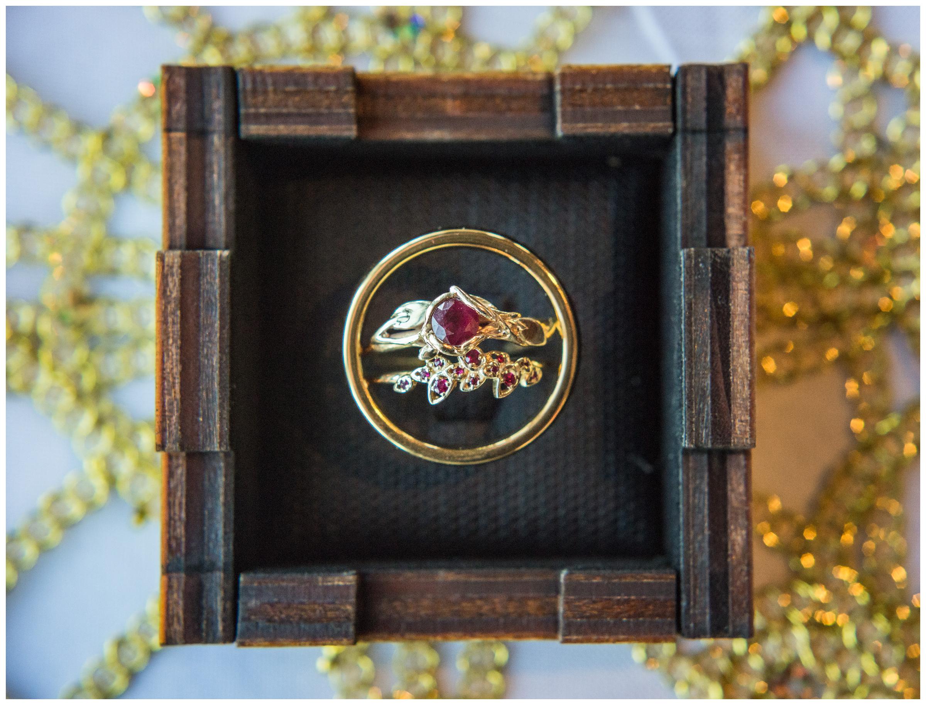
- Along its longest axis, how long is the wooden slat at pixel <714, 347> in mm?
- 51 mm.
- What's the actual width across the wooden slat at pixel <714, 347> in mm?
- 7 mm.
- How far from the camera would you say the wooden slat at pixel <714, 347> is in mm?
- 75 mm.
